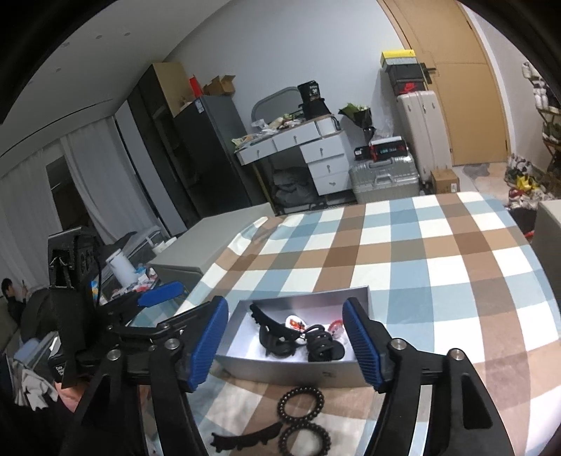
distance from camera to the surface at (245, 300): 0.29 m
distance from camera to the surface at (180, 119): 1.79 m
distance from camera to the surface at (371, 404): 0.16 m
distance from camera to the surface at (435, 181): 1.12 m
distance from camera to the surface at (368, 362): 0.07 m
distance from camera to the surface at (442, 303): 0.22 m
